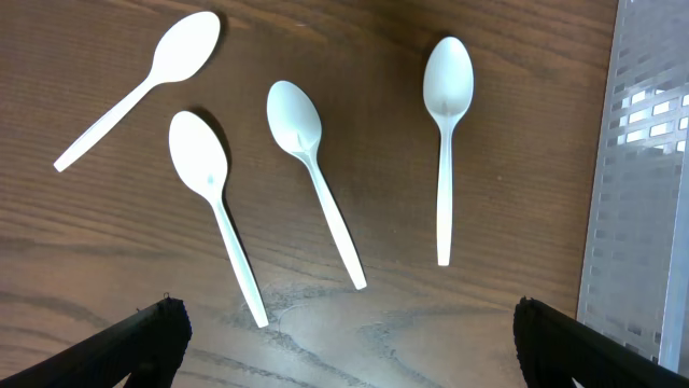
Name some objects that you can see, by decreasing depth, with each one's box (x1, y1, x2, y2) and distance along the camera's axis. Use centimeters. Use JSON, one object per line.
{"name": "white plastic spoon", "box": [267, 81, 366, 289], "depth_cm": 26.2}
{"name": "white plastic spoon", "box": [54, 12, 221, 171], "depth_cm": 25.9}
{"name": "white plastic spoon", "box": [423, 37, 474, 266], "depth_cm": 25.9}
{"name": "white plastic spoon", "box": [169, 111, 268, 328], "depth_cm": 25.8}

